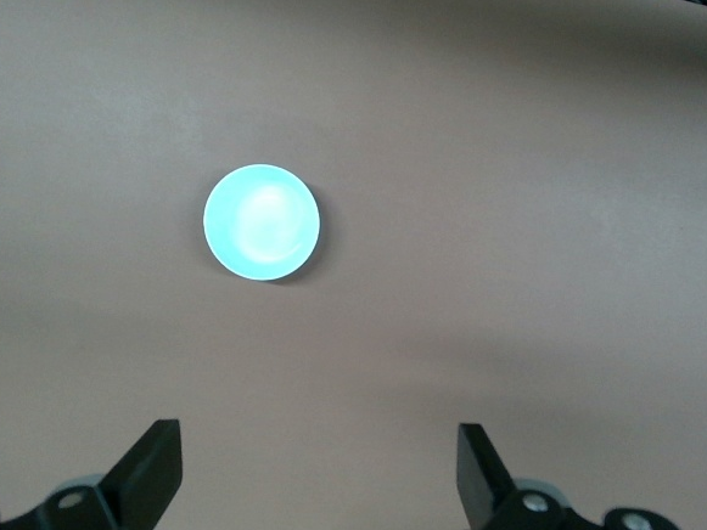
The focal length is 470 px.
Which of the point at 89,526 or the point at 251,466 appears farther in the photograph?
the point at 251,466

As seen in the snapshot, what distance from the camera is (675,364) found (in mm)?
556

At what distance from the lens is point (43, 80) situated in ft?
1.681

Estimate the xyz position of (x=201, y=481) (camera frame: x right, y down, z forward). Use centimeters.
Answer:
(-18.1, 25.9, 55.9)

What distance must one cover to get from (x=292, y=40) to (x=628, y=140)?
1.293 feet

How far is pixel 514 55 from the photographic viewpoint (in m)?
0.518

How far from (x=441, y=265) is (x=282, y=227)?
184 mm

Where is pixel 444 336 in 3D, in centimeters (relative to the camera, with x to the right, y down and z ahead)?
(10.6, 8.3, 54.8)

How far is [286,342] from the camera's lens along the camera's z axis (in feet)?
1.790

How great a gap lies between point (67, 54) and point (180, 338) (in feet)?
1.108

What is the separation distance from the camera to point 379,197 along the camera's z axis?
1.744 ft

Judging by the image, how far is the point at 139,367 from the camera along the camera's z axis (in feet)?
1.788

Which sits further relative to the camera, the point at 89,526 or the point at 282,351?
the point at 282,351

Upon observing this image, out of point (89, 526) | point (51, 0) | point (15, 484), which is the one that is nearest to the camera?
point (89, 526)

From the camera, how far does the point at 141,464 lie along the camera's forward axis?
0.123 m

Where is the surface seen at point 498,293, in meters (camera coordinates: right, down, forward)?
(0.167, 0.033, 0.544)

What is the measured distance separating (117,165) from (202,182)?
0.097 m

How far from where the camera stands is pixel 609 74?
20.56 inches

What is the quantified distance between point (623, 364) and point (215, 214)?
1.645 ft

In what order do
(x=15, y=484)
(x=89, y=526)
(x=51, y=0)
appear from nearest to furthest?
(x=89, y=526) → (x=51, y=0) → (x=15, y=484)

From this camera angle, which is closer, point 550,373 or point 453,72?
point 453,72

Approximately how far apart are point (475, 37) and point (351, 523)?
58.4 cm

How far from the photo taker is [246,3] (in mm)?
509
